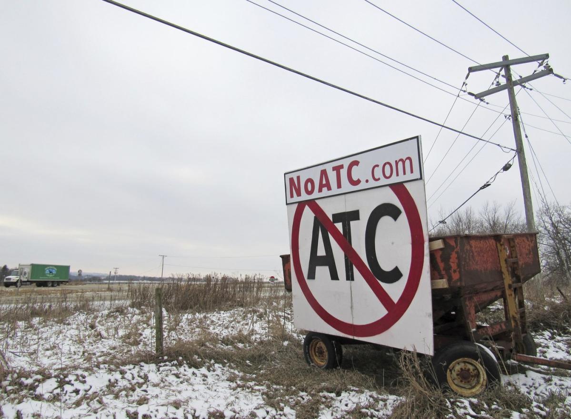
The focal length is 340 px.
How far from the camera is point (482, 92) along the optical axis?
13117 mm

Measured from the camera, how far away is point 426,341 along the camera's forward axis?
3.60 metres

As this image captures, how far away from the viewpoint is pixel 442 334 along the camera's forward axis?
487cm

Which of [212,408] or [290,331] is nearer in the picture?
[212,408]

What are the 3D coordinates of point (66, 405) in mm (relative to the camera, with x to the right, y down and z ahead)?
(-2425, 2177, 3812)

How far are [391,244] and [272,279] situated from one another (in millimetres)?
10028

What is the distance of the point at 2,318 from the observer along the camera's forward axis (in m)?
8.16

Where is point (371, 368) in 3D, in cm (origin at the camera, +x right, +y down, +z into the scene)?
(130, 240, 519)

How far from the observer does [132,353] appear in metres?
5.82

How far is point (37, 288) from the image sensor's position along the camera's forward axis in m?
37.1

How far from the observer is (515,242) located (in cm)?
458

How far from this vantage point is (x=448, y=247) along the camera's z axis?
3.66 meters

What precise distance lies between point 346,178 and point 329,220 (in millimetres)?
627

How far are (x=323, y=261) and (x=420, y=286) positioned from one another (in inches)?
56.6

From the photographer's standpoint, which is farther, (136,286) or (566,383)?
(136,286)

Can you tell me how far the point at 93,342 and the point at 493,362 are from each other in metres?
6.72

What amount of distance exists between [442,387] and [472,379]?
0.99 ft

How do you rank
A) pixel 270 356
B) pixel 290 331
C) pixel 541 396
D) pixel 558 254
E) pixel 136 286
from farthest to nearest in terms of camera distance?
pixel 558 254 > pixel 136 286 > pixel 290 331 > pixel 270 356 > pixel 541 396

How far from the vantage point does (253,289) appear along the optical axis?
1297 cm

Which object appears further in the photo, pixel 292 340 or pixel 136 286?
pixel 136 286

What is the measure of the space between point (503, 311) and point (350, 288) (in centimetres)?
543

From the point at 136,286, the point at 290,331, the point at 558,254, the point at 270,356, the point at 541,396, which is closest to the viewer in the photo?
the point at 541,396

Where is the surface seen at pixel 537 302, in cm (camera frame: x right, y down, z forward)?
(566, 208, 771)
